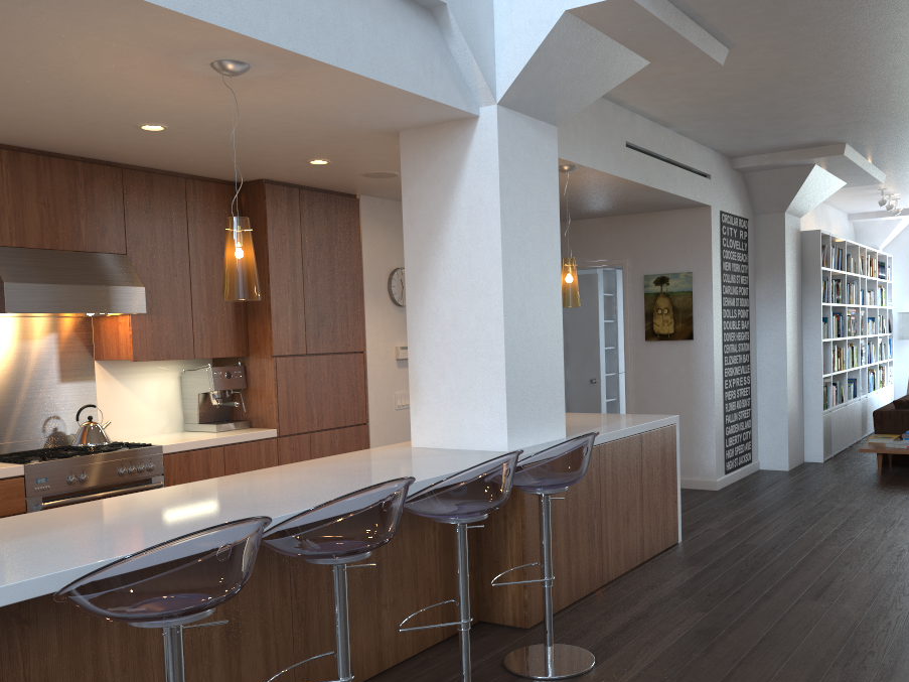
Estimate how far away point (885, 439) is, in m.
8.794
